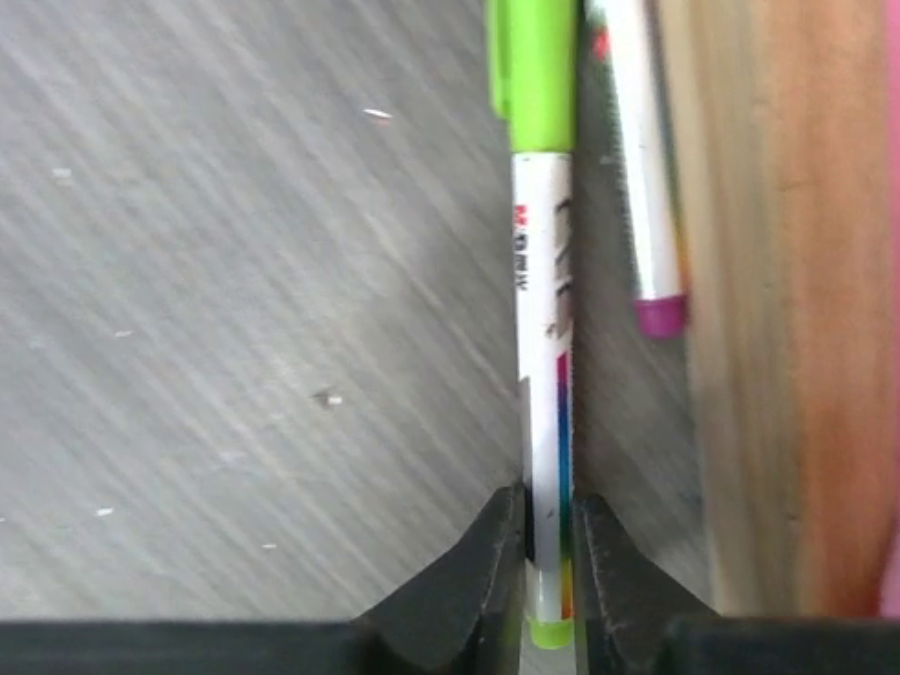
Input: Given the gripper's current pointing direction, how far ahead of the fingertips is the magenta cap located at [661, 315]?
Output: 0.8 in
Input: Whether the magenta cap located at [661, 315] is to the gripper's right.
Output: yes
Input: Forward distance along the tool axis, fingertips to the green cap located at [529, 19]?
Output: 1.6 in
